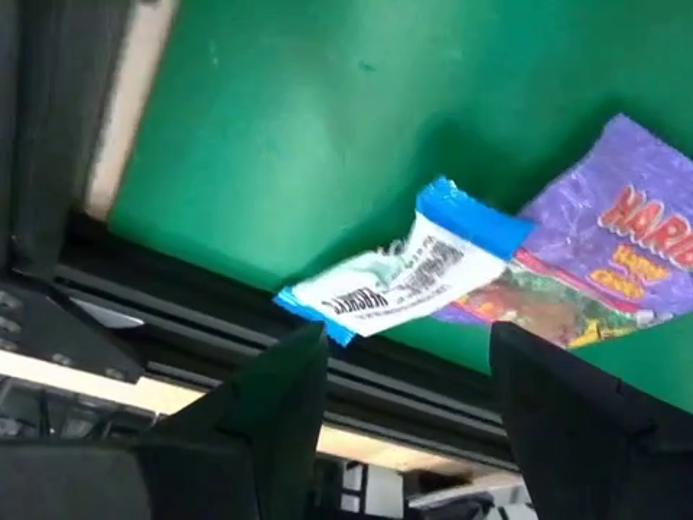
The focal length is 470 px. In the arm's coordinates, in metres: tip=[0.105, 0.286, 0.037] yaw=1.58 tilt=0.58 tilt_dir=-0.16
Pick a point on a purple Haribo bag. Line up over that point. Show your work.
Purple Haribo bag: at (644, 252)
Spot straight below the gripper: (420, 258)
Gap right in the picture ≈ 0.060 m
Gap up in the picture ≈ -0.001 m
Picture right, in the arm's axes = (cos(yaw), sin(yaw)) = (cos(1.58), sin(1.58)) = (-0.009, 1.000)
Picture up, in the arm's axes = (-sin(yaw), cos(yaw)) = (-1.000, -0.009)
Move = gap right · picture right + gap up · picture up = 0.060 · (-0.009, 1.000) + (-0.001) · (-1.000, -0.009) = (0.000, 0.060) m
Target = tip + move = (0.105, 0.286) + (0.000, 0.060) = (0.105, 0.346) m
Distance to move = √(0.000² + 0.060²) = 0.060 m
Lined up before moving (within 0.02 m)? 0.060 ≥ 0.02, so no
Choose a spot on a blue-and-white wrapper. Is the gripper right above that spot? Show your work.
Blue-and-white wrapper: at (399, 267)
Spot straight below the gripper: (420, 258)
Gap right in the picture ≈ -0.006 m
Gap up in the picture ≈ -0.010 m
Picture right, in the arm's axes = (cos(yaw), sin(yaw)) = (cos(1.58), sin(1.58)) = (-0.009, 1.000)
Picture up, in the arm's axes = (-sin(yaw), cos(yaw)) = (-1.000, -0.009)
Move = gap right · picture right + gap up · picture up = -0.006 · (-0.009, 1.000) + (-0.010) · (-1.000, -0.009) = (0.010, -0.006) m
Target = tip + move = (0.105, 0.286) + (0.010, -0.006) = (0.115, 0.280) m
Distance to move = √(0.010² + (-0.006)²) = 0.012 m
Lined up (within 0.02 m)? 0.012 < 0.02, so yes
